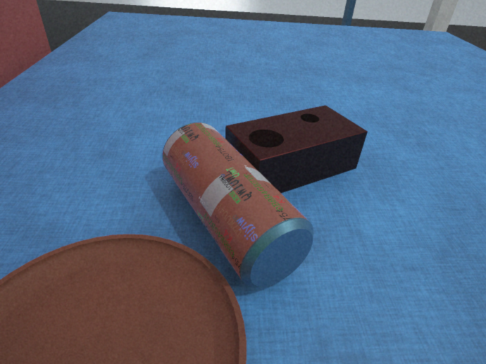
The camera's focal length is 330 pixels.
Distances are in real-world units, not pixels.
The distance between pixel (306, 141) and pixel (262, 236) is 12.3 centimetres.
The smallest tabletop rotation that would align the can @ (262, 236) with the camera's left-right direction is 59°.
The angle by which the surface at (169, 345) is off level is 0°.
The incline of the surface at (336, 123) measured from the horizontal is 0°.
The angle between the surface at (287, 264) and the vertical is 0°.
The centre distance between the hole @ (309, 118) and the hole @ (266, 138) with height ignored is 6.0 centimetres.
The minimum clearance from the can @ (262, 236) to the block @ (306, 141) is 0.4 centimetres.
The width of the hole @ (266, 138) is 3.0 centimetres.
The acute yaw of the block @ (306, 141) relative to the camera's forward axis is 60°.
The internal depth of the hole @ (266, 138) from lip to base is 1.3 centimetres.
